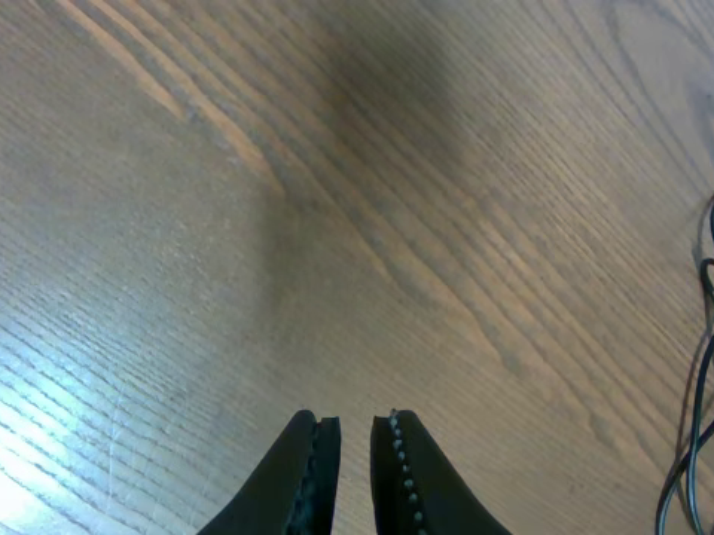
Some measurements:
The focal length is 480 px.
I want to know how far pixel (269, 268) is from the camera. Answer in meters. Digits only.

0.247

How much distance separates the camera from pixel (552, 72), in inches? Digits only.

12.1

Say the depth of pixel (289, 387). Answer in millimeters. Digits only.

250

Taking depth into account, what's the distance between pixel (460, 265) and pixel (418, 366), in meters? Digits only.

0.063

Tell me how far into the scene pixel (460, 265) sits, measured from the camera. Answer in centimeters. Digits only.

28.4

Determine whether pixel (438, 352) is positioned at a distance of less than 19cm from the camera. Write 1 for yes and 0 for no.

0

